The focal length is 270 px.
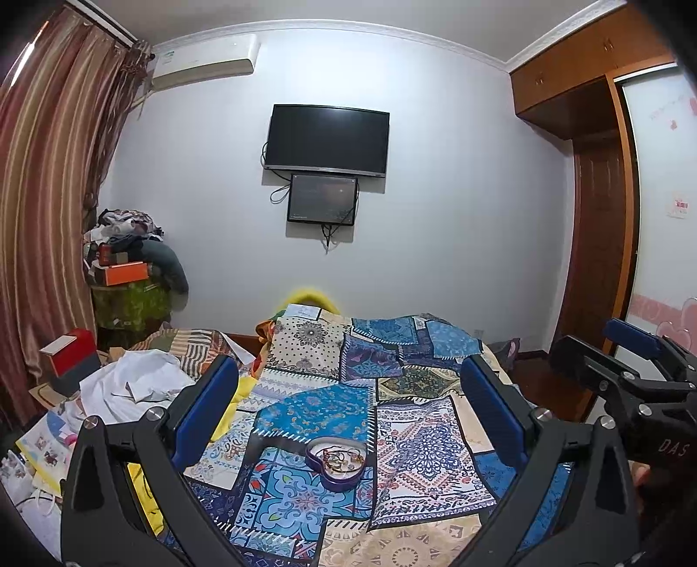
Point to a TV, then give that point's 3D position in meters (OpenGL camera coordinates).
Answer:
(327, 139), at (-0.132, 0.841, -1.437)

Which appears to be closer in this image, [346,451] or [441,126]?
[346,451]

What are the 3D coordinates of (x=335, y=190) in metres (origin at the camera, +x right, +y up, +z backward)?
(-0.081, 0.528, -1.500)

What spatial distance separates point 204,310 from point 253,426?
148.7 centimetres

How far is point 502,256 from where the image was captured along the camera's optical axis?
1.747 metres

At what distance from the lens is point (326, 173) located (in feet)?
4.895

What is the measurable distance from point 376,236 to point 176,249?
1.354 meters

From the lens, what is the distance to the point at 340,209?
5.004ft

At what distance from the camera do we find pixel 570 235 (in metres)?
1.714

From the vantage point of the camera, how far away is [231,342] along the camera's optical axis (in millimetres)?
1043

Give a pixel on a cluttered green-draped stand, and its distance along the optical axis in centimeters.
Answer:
[126,300], 112.4 centimeters

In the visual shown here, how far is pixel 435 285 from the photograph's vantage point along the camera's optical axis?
1750 millimetres

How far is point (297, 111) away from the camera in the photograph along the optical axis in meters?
1.382

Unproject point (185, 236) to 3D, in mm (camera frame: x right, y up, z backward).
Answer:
(-1101, 301, -1537)

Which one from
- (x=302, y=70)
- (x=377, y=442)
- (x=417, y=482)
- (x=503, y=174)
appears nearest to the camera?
(x=417, y=482)

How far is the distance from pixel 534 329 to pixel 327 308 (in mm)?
1799

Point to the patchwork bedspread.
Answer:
[417,444]

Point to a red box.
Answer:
(70, 353)

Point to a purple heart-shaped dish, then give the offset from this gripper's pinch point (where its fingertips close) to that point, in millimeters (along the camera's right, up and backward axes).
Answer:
[337, 463], offset (-18, -246, -213)

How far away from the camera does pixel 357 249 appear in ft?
5.442

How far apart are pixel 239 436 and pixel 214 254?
1450 mm

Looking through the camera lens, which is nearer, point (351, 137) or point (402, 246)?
point (351, 137)
